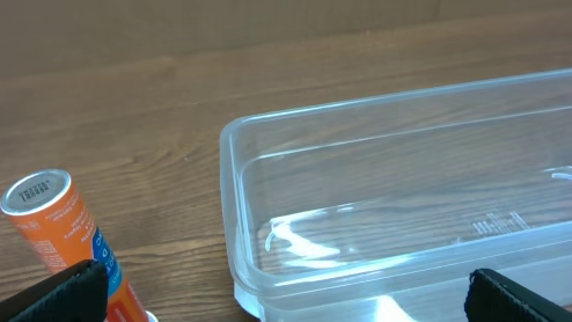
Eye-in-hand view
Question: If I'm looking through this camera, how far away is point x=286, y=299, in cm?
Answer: Roughly 16 centimeters

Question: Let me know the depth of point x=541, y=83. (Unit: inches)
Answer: Roughly 11 inches

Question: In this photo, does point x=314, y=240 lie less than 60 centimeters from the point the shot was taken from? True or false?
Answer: True

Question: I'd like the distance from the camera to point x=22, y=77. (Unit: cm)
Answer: Roughly 56 centimeters

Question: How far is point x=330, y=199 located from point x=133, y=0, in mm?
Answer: Roughly 421 millimeters

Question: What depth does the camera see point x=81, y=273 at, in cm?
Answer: Roughly 9 centimeters

